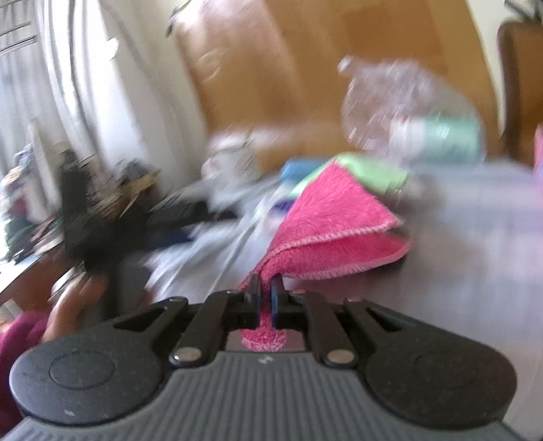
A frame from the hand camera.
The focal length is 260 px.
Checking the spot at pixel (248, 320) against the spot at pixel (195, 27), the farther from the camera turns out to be the spot at pixel (195, 27).
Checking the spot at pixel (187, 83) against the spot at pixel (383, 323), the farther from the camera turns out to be the spot at pixel (187, 83).
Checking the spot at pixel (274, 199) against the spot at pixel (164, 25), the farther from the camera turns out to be the spot at pixel (164, 25).
